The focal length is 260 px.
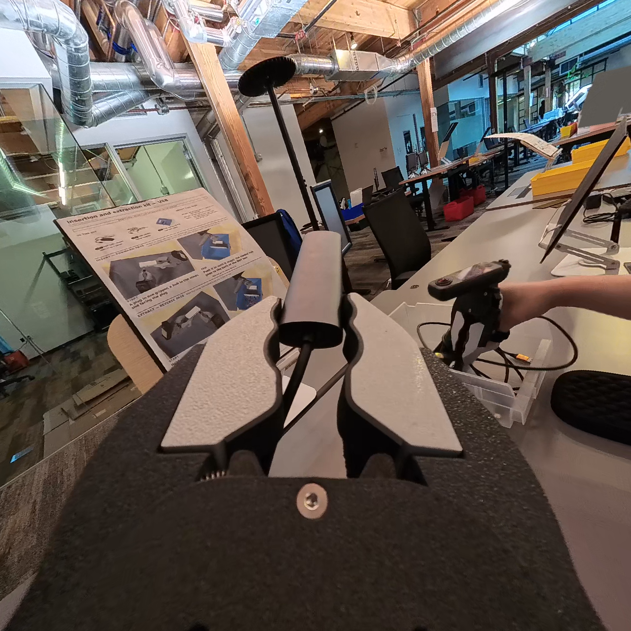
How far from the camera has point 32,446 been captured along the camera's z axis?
7.641 feet

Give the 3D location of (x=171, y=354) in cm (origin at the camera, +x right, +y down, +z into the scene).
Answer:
(-24.2, 6.5, 44.3)

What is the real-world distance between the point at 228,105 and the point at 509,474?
11.589 feet

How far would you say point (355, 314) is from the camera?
0.111 metres

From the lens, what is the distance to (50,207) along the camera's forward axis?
4566 mm

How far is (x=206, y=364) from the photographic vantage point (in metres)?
0.085

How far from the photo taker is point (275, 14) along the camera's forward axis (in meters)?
2.319

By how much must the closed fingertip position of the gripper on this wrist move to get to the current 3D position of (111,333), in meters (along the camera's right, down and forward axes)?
(-0.316, 0.036, 0.269)

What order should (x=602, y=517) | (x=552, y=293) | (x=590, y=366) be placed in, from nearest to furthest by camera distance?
(x=602, y=517), (x=552, y=293), (x=590, y=366)

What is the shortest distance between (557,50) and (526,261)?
7.006 meters

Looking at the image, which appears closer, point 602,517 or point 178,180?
point 602,517

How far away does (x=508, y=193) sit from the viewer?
1.949 metres

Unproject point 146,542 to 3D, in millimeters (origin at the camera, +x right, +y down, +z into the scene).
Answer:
(-28, 38, 44)

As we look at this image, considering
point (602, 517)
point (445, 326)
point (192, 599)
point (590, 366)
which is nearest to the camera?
point (192, 599)

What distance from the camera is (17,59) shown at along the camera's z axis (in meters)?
1.747

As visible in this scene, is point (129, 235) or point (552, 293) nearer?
point (552, 293)

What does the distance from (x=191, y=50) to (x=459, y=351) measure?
352.1 centimetres

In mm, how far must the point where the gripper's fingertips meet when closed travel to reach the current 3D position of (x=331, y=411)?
472

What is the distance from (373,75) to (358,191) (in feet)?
12.565

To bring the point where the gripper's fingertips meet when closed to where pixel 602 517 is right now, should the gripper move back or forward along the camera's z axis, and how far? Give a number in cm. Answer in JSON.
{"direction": "forward", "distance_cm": 15.3}

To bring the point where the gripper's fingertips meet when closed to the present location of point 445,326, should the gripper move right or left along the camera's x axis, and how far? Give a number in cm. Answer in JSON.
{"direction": "right", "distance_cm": 31.8}

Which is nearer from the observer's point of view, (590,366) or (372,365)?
(372,365)

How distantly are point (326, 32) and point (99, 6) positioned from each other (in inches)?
123.79

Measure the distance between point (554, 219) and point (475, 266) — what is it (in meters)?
1.227

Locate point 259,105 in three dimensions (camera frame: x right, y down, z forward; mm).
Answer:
(-1036, -3880, 4895)

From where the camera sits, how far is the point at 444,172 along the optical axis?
3821 mm

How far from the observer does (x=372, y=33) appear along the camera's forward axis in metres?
4.157
